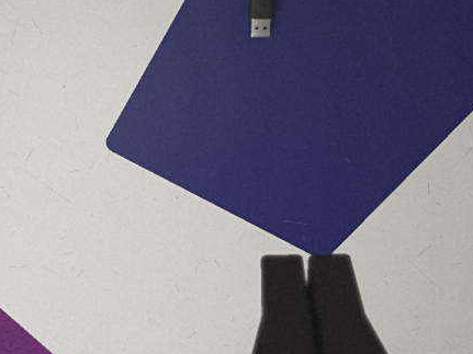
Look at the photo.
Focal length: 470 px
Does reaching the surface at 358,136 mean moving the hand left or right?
Right
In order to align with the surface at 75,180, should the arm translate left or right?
Left
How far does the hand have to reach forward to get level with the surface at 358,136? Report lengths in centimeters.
23.4 cm
